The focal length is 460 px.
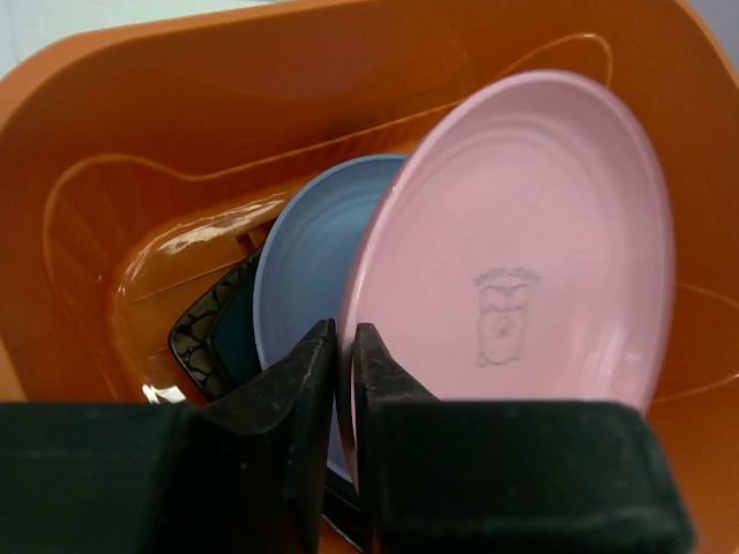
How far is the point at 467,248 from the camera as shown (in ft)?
0.573

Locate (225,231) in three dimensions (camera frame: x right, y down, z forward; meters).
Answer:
(-0.084, -0.031, 0.283)

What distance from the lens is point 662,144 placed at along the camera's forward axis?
1.009 feet

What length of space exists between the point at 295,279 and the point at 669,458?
0.710ft

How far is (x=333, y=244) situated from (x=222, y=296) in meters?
0.065

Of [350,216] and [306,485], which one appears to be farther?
[350,216]

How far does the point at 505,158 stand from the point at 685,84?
20.0 centimetres

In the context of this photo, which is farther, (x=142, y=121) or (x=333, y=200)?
(x=333, y=200)

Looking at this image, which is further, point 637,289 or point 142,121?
point 637,289

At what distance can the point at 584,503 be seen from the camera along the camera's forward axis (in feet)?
0.099

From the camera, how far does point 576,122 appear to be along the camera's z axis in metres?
0.181

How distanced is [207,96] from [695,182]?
30.9 cm

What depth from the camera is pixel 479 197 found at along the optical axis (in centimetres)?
17.2

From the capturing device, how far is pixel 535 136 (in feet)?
0.579

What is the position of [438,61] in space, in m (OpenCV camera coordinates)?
(0.044, -0.125, 0.256)

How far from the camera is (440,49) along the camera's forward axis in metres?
0.244

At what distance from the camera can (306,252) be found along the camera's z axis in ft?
0.802

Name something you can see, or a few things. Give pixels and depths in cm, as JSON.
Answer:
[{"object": "orange plastic bin", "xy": [174, 128], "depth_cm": 19.0}, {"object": "pink plate", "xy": [520, 242], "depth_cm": 18.9}, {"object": "blue plate", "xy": [306, 266], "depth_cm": 24.5}, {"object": "square black floral plate", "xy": [202, 339], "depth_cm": 22.5}]
